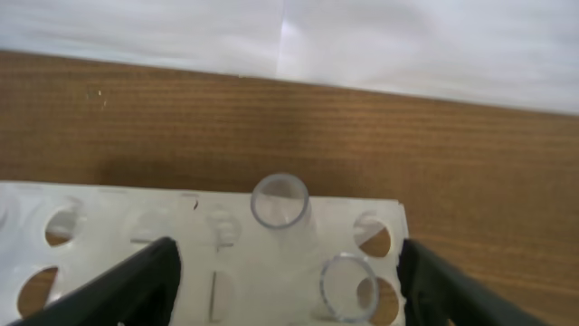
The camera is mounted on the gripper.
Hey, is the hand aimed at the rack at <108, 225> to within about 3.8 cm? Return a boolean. False
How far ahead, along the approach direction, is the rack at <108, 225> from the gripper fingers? 1.6 cm from the fingertips.
